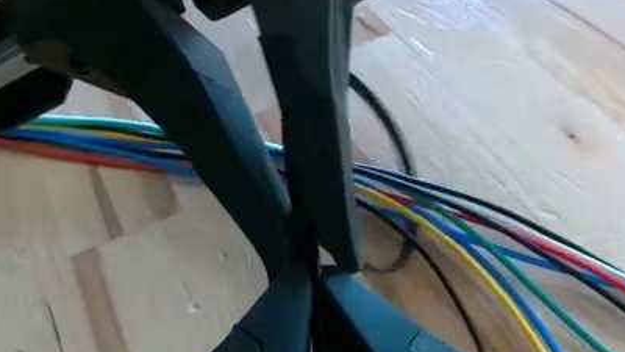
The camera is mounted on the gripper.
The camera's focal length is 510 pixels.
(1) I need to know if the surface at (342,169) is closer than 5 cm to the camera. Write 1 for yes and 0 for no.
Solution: 0
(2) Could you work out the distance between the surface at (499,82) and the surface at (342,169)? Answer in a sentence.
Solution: The distance separating the surface at (499,82) and the surface at (342,169) is roughly 15.3 cm.
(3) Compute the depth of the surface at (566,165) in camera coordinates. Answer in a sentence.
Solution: The camera's distance to the surface at (566,165) comes out to 20.5 cm.
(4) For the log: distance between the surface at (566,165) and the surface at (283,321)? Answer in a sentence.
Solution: The actual distance between the surface at (566,165) and the surface at (283,321) is close to 16.7 cm.
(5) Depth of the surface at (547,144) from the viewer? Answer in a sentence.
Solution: From the lens, the surface at (547,144) is about 21.1 cm away.
